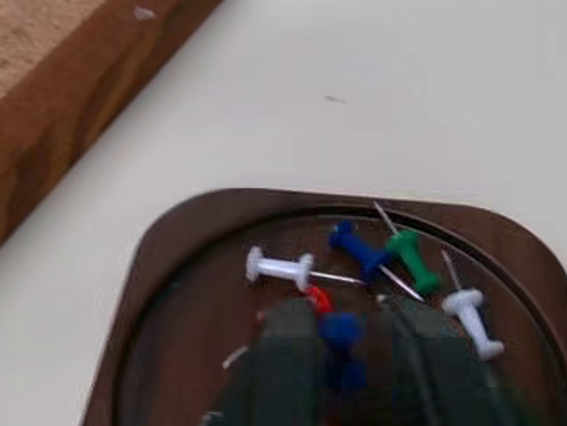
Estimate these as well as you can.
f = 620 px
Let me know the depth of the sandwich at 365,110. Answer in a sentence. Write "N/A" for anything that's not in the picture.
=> N/A
Give me the direct distance from the spot at 322,316 to the spot at 469,266. Answer in a sentence.
=> A string stretched from the spot at 322,316 to the spot at 469,266 would measure 3.6 centimetres.
Find any pushpins. Give the pixel, then the depth in centimetres. Write "N/A" for anything that's not in the picture.
=> 378,265, 13.4 centimetres
How far back from the lens is the spot at 48,260? Answer in a sentence.
=> Seen from the camera, the spot at 48,260 lies at a depth of 14.3 centimetres.
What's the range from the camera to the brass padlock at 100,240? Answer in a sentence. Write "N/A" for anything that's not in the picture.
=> N/A
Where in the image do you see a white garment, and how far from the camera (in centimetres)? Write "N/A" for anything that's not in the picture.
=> N/A
